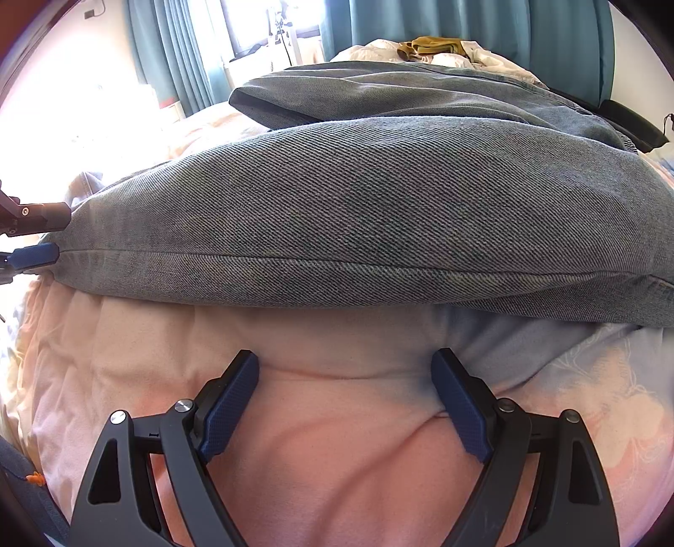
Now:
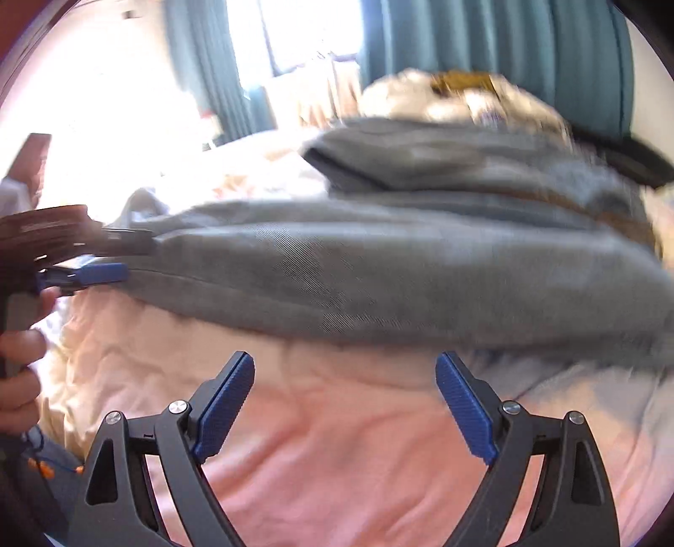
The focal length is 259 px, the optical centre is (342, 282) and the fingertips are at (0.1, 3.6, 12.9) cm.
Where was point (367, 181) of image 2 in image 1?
[306, 120]
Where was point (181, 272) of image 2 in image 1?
[90, 244]
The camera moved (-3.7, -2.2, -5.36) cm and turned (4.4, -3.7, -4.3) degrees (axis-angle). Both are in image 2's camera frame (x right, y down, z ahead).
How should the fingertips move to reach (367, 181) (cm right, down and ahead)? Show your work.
In image 1: (306, 120)
Lens distortion: too large to triangulate
Depth ≈ 27.3 cm
Right of the camera ≈ 2.7 cm
Down from the camera ≈ -11.3 cm
Offset = (right, down, depth) - fingertips = (2.7, -11.3, 27.3) - (0.1, 3.6, 12.9) = (2.6, -14.9, 14.4) cm
Between the fingers? no
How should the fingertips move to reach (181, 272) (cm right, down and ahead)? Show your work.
In image 1: (90, 244)
Lens distortion: too large to triangulate
Depth ≈ 18.6 cm
Right of the camera ≈ -13.4 cm
Down from the camera ≈ -0.9 cm
Offset = (right, down, depth) - fingertips = (-13.4, -0.9, 18.6) - (0.1, 3.6, 12.9) = (-13.5, -4.5, 5.7) cm
Between the fingers? no
